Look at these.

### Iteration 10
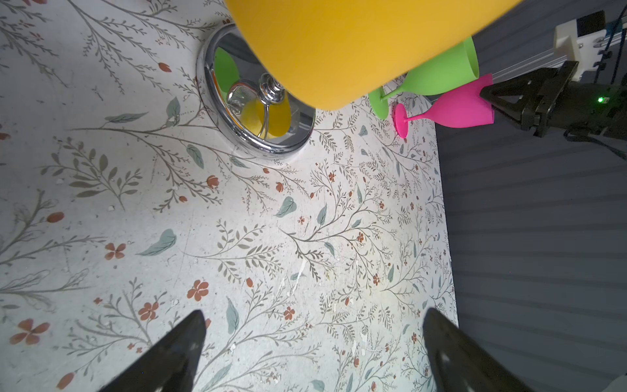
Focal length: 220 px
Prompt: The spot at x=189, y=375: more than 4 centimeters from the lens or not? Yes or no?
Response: Yes.


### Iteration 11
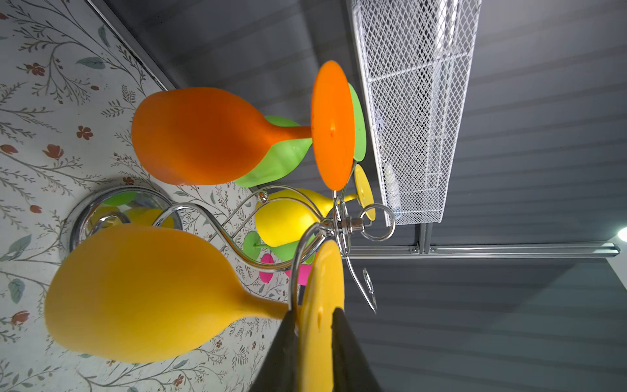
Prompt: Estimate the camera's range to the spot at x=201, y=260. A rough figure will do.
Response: 13 centimeters.

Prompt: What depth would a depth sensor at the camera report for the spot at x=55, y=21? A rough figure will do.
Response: 27 centimeters.

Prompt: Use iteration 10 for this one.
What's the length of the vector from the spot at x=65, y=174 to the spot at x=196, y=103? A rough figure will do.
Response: 11 centimeters.

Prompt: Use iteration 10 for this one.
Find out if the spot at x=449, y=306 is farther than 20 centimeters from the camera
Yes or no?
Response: Yes.

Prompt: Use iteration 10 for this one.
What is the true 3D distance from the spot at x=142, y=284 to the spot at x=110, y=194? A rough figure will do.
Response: 7 centimeters.

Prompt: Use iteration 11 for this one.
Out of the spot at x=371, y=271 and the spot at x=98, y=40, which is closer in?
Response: The spot at x=98, y=40.

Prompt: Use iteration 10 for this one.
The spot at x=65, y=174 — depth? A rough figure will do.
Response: 15 centimeters.

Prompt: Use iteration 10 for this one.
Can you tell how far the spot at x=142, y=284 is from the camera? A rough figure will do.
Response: 17 centimeters.

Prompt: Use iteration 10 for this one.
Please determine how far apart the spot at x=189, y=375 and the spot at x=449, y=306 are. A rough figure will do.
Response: 66 centimeters.

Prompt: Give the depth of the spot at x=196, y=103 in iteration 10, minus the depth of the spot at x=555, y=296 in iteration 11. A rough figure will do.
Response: -41 centimeters.

